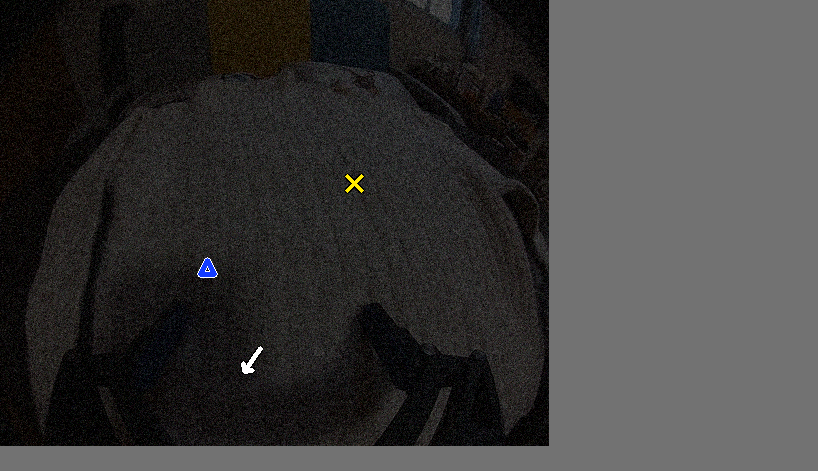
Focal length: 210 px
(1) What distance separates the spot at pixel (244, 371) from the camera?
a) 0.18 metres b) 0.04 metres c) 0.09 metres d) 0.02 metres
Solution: c
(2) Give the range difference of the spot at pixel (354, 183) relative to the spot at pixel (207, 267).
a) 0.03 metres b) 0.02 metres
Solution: a
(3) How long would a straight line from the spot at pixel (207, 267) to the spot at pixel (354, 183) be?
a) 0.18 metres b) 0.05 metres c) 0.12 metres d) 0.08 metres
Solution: c
